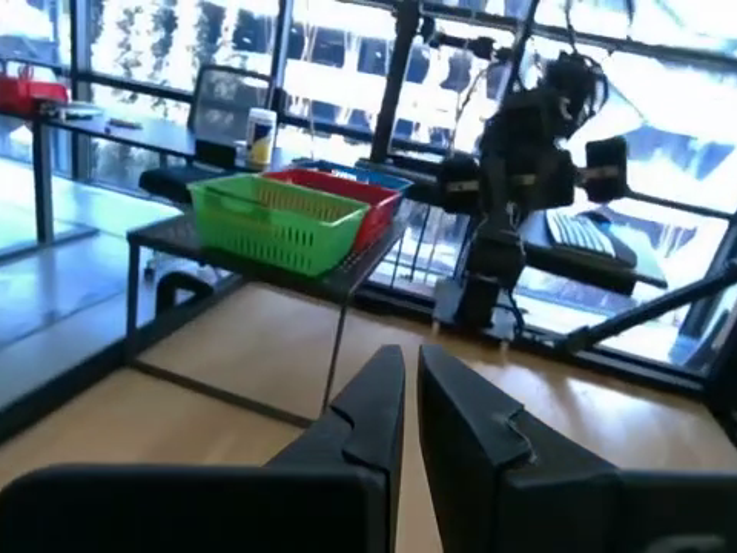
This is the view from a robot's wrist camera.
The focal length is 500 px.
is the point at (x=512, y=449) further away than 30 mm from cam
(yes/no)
Yes
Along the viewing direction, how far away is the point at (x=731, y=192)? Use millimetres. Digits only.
2662
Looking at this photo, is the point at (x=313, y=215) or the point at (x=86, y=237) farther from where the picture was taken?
point at (x=86, y=237)
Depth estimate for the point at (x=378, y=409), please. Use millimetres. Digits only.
73
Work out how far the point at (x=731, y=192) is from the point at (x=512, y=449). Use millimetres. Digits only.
3266
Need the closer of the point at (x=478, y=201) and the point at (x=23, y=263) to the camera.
point at (x=478, y=201)
